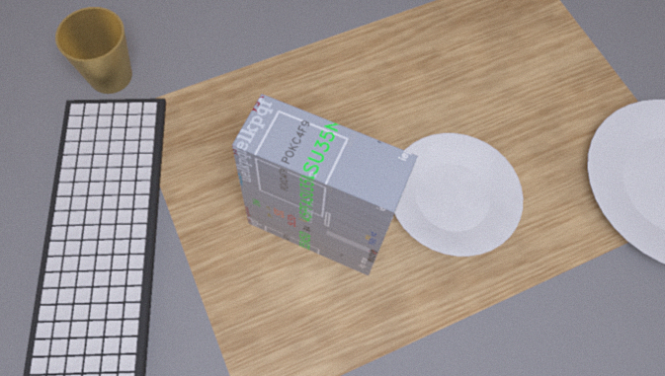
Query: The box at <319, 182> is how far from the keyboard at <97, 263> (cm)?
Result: 31.7
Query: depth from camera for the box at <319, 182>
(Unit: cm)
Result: 53.8
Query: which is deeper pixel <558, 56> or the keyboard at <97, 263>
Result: pixel <558, 56>
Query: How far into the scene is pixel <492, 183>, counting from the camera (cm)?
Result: 77.0
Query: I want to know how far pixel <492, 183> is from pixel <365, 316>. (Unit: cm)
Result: 23.7
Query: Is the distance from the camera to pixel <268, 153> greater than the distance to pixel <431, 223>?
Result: no
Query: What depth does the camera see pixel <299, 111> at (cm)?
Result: 56.5
